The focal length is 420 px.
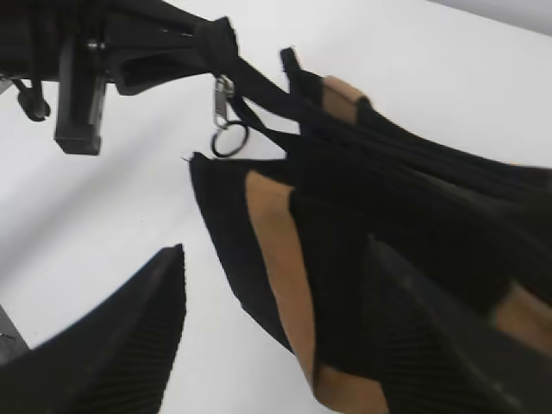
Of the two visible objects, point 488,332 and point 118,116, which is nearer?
point 488,332

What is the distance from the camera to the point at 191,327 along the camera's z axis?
1.226 feet

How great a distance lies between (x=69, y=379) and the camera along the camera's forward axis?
2.44 inches

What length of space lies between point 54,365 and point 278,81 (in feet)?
1.485

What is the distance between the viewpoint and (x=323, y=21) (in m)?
0.518

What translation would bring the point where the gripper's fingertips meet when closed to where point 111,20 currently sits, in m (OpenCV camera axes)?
(-0.092, -0.121, 0.118)

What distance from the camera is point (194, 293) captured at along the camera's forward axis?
389 millimetres

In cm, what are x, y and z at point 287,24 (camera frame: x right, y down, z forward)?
(1.2, -20.9, 53.2)

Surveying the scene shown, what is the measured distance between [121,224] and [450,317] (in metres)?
0.419

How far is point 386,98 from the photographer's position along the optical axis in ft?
1.440

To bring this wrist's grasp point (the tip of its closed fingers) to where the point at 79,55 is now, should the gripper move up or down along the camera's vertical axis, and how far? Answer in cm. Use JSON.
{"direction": "up", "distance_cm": 10.2}

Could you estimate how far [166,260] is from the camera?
0.344 ft

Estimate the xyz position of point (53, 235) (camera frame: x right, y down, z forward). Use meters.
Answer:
(-0.246, 0.049, 0.466)

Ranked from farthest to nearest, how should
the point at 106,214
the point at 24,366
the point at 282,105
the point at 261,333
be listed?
the point at 106,214, the point at 261,333, the point at 282,105, the point at 24,366

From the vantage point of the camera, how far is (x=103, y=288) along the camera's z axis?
41.7 cm

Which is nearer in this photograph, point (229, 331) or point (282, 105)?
point (282, 105)

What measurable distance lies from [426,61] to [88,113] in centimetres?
34.8

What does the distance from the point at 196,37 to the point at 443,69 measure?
0.994ft

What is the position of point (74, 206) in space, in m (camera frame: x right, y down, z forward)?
(-0.229, 0.017, 0.480)

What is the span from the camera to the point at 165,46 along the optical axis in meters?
0.242

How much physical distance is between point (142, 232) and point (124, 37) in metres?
0.241

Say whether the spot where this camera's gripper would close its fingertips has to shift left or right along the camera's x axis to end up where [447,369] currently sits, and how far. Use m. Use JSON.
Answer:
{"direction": "right", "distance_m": 0.028}

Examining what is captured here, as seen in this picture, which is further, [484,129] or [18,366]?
[484,129]

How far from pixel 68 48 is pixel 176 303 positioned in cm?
19.0

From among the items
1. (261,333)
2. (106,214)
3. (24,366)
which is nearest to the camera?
(24,366)

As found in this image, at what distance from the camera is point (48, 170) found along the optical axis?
51.9 centimetres

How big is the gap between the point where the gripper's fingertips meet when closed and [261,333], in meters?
0.249
